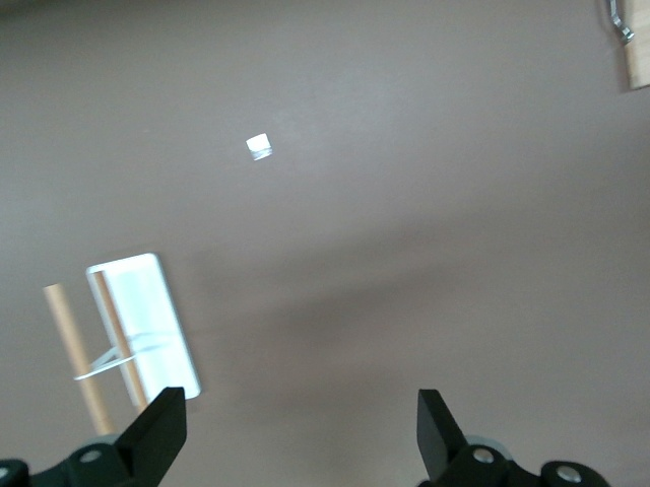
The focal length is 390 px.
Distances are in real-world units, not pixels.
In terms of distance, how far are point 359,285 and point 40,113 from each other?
511 mm

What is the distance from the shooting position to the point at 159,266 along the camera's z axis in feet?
1.918

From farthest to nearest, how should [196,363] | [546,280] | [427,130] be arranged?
[196,363], [546,280], [427,130]

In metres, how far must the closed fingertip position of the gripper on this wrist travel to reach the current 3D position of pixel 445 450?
0.068

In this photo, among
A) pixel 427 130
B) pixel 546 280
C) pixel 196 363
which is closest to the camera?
pixel 427 130

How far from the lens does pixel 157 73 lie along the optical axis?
53.0cm

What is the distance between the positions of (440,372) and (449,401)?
52 mm

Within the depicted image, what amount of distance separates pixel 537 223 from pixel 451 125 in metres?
0.188

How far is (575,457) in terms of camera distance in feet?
2.068

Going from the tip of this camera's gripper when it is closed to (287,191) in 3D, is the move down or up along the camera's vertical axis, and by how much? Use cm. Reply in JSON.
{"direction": "up", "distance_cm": 14.3}

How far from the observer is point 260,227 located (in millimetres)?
569

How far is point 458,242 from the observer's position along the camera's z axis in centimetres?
56.7

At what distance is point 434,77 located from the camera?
1.714ft

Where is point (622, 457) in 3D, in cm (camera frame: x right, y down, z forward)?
(47.2, 33.6, 62.8)

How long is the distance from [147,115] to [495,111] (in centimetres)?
47.6

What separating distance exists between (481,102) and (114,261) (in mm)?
572

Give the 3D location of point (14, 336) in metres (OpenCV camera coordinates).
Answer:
(-0.492, 0.139, 0.613)

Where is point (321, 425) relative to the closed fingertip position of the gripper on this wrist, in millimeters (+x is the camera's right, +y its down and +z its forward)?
(-1, 224, 467)

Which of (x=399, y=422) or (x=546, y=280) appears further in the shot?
(x=399, y=422)

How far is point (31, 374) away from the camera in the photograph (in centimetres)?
62.5

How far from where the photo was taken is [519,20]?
19.91 inches

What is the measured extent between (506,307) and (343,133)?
350 millimetres

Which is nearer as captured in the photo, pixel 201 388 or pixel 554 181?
pixel 554 181

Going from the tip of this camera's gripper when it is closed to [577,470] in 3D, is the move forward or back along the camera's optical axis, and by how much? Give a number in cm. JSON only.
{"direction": "back", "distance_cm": 7.0}

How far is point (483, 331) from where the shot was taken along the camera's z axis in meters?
0.592

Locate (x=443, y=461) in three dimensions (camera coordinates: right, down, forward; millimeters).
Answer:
(34, 63, 115)
